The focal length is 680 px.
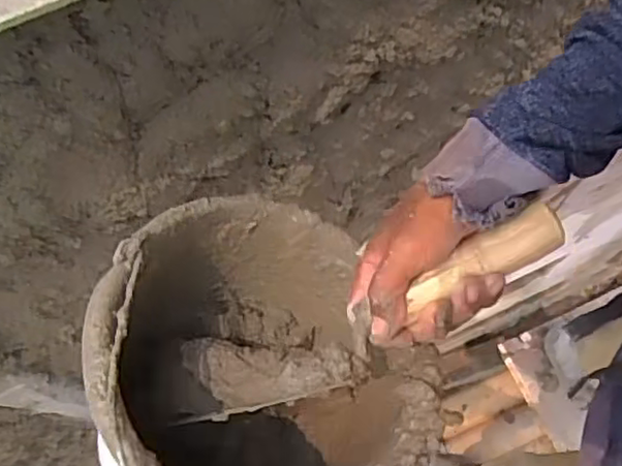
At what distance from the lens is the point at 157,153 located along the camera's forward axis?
0.70 meters

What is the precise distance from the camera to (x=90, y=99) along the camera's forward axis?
1.933 ft

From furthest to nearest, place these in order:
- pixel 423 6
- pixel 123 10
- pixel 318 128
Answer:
1. pixel 318 128
2. pixel 423 6
3. pixel 123 10

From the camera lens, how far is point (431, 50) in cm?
73.3

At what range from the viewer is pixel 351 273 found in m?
0.52

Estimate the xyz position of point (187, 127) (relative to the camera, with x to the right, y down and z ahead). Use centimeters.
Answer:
(-12.3, -10.5, 68.7)

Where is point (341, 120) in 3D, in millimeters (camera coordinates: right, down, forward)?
(36, -131, 796)

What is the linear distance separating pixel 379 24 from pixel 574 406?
35.22 inches

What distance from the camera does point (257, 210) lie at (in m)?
0.50

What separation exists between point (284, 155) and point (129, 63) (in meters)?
0.28

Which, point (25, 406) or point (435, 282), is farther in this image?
point (25, 406)

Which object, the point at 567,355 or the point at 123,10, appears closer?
the point at 123,10

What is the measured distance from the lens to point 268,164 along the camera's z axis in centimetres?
83.8

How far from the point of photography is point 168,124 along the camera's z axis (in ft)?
2.21

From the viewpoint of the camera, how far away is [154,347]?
0.51m

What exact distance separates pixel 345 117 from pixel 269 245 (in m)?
0.32

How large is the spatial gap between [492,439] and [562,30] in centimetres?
76.4

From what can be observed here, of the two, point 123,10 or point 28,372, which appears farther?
point 28,372

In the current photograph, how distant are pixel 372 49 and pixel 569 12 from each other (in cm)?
29.1

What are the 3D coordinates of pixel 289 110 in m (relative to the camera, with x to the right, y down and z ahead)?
(-0.022, -0.129, 0.722)

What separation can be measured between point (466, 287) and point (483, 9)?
0.42m

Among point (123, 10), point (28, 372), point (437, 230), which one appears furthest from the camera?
point (28, 372)

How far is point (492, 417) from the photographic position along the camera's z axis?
1292 millimetres
